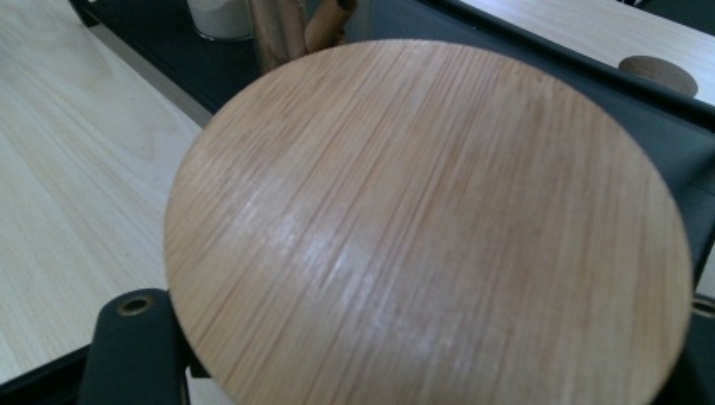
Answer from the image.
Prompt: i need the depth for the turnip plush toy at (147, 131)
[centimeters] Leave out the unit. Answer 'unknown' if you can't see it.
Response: unknown

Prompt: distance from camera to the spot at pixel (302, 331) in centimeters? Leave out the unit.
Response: 5.5

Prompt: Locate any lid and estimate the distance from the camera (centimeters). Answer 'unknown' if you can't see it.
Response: (422, 220), 6.3 centimeters

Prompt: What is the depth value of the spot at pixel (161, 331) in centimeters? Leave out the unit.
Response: 6.8

